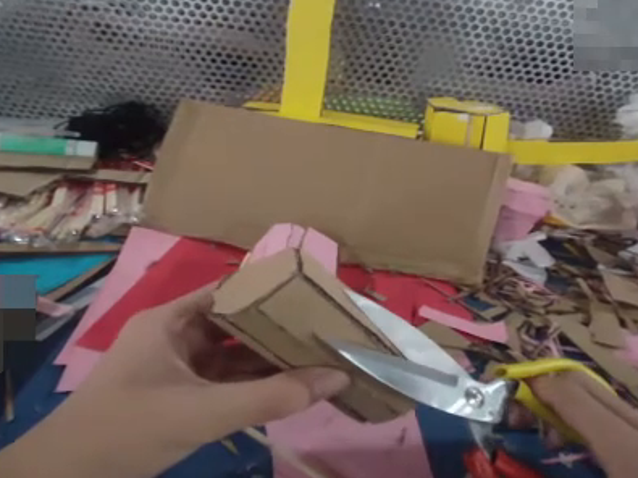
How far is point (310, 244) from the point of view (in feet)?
1.361

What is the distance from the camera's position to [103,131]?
564 mm

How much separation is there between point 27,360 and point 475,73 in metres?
0.505

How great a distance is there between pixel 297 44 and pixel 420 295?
31.4cm

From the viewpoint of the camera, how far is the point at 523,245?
1.635ft

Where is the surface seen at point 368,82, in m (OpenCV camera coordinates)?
(0.054, -0.224, 0.521)

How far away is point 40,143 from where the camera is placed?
529 mm

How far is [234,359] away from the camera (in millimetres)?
264

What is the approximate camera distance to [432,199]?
1.484 ft

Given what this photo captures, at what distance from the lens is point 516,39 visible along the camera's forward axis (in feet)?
1.568

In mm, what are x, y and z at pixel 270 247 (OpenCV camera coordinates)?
(-37, 7, 405)

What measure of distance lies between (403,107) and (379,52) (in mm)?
80

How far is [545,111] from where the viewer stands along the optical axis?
525 mm

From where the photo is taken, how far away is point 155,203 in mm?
464

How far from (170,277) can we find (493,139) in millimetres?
338

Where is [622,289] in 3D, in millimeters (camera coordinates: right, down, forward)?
(272, 59, 447)
